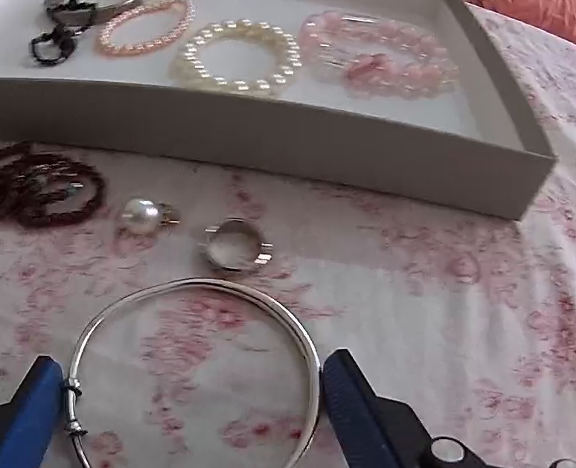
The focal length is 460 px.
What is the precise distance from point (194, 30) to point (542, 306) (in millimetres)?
221

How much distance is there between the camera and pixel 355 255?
154mm

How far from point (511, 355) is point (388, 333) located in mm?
46

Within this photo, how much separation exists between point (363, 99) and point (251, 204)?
90mm

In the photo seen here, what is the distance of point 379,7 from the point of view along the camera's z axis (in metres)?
0.291

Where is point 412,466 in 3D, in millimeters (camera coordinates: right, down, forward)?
(25, 42, 74)

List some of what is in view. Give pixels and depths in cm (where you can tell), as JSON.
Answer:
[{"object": "silver ring", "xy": [233, 245]}, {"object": "white pearl bracelet", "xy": [239, 57]}, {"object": "silver bangle", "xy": [195, 396]}, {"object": "pink pearl bracelet", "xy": [146, 25]}, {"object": "grey tray", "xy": [195, 140], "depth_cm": 16.0}, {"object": "pearl ring", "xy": [142, 214]}]

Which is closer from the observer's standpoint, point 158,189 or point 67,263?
point 67,263

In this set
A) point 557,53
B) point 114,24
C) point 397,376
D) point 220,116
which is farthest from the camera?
point 557,53

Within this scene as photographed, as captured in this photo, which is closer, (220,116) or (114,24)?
(220,116)

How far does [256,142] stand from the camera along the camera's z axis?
0.158 m

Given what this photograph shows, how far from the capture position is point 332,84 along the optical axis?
0.217 m

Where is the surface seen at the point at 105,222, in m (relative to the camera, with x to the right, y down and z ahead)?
(-0.061, -0.004, 0.147)

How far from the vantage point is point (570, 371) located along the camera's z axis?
0.446ft

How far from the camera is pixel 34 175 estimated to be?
5.89 inches

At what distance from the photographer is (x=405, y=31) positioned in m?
0.255

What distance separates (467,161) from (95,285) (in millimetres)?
132

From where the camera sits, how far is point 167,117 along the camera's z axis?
0.499ft
